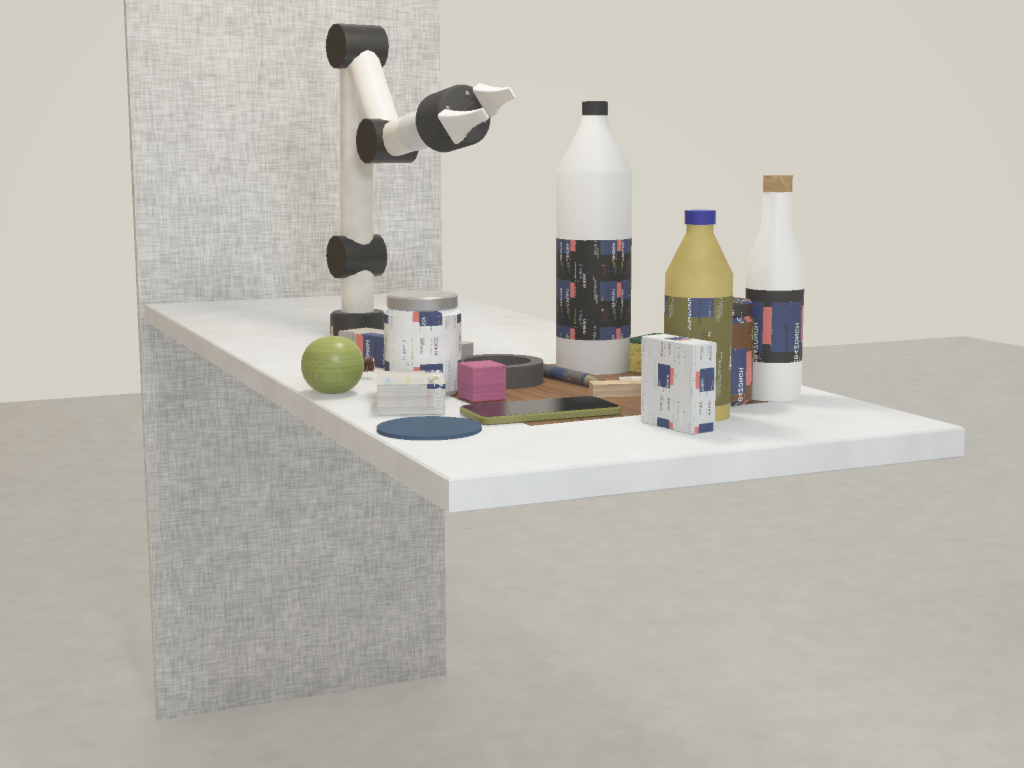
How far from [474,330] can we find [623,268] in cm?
44.9

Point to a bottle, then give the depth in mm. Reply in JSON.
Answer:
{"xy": [776, 297], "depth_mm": 1484}

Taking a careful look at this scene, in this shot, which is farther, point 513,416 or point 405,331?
point 405,331

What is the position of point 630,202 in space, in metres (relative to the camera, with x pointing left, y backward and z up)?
(-0.136, -1.672, 0.209)

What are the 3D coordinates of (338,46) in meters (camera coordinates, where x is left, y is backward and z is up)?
(0.229, -1.921, 0.446)

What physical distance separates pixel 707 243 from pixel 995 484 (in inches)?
125.19

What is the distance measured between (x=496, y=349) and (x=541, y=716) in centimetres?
92.1

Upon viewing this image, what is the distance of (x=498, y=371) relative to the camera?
4.927ft

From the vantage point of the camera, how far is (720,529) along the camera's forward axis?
3785 mm

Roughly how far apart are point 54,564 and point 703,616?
1.556 metres

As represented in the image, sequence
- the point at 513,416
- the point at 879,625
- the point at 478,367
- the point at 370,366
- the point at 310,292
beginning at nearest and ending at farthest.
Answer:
the point at 513,416 → the point at 478,367 → the point at 370,366 → the point at 310,292 → the point at 879,625

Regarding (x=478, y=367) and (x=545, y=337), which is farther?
(x=545, y=337)

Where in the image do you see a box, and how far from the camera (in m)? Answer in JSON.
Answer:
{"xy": [411, 393], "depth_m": 1.428}

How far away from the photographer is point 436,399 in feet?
4.694

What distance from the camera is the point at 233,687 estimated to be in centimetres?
258.7

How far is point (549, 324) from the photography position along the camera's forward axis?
2144 millimetres

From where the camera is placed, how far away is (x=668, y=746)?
7.959ft

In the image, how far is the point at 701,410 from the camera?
1334mm

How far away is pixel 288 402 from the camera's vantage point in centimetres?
160.6
